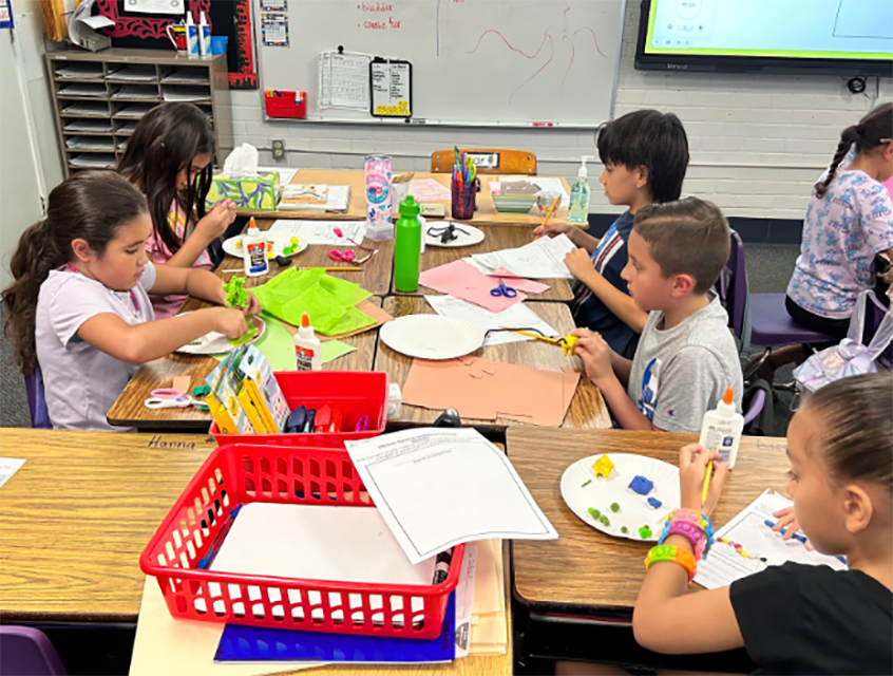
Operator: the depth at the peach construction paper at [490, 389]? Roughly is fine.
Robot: From the lens, the peach construction paper at [490, 389] is about 191 centimeters away.
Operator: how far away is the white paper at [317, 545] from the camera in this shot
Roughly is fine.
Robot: Along the camera's viewing axis, the white paper at [317, 545] is 144 centimeters out.
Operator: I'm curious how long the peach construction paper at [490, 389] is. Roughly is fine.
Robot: Tip to tip, the peach construction paper at [490, 389] measures about 31 centimeters.
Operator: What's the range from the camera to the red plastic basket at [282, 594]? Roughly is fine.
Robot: From the lens, the red plastic basket at [282, 594] is about 131 centimeters away.
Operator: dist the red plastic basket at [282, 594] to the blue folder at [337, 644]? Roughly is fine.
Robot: Taking depth into account, the red plastic basket at [282, 594] and the blue folder at [337, 644] are 10 centimeters apart.
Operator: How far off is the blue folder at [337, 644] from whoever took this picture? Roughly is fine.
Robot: The depth of the blue folder at [337, 644] is 133 centimeters.
